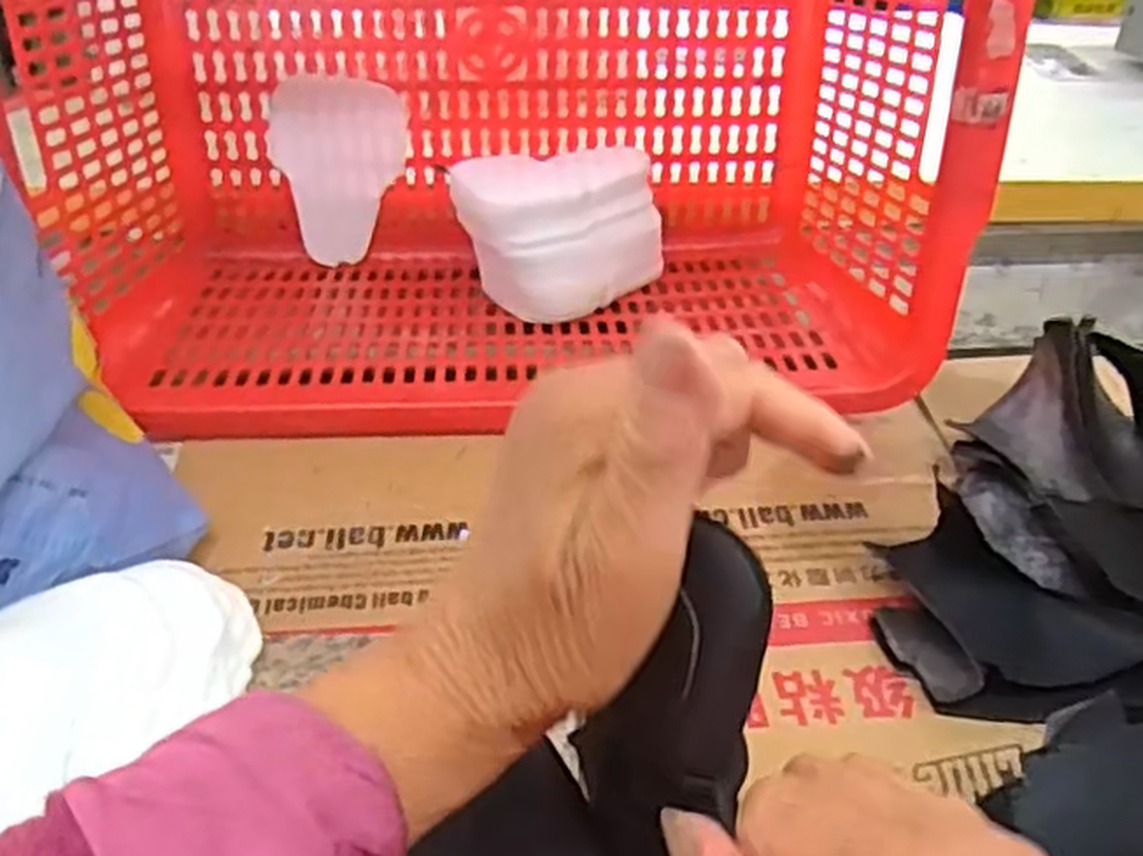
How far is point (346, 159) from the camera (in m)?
0.790
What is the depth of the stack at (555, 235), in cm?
76.2
